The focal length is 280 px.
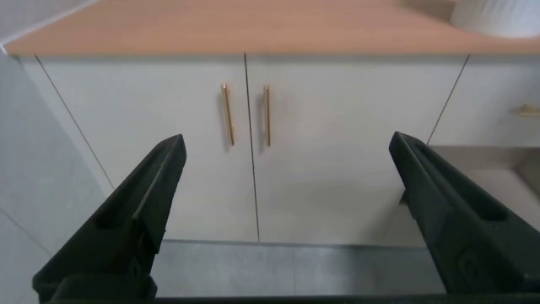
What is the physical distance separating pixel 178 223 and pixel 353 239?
0.533 meters

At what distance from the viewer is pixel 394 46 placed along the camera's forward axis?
0.434 meters

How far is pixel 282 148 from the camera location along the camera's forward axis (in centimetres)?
60.3

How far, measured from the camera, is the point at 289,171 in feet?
2.146

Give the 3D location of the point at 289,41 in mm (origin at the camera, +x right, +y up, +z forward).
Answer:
(34, 185, 446)

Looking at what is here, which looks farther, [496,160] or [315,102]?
[496,160]

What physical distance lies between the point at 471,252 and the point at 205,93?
493 millimetres

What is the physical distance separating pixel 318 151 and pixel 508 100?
36.1 cm

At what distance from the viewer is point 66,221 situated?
61.6 centimetres

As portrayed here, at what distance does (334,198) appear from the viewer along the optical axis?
719 mm

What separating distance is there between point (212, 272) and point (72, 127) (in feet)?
2.001

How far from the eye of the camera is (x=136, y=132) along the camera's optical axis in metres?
0.588

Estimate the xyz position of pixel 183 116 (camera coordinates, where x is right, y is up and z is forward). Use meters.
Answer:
(-0.170, 0.079, 0.554)

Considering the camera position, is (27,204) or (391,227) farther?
(391,227)

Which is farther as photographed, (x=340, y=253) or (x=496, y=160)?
(x=340, y=253)

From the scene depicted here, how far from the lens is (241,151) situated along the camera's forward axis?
616 millimetres

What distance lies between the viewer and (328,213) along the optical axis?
2.500 feet

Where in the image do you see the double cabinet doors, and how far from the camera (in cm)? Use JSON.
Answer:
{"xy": [245, 114], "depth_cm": 54.6}
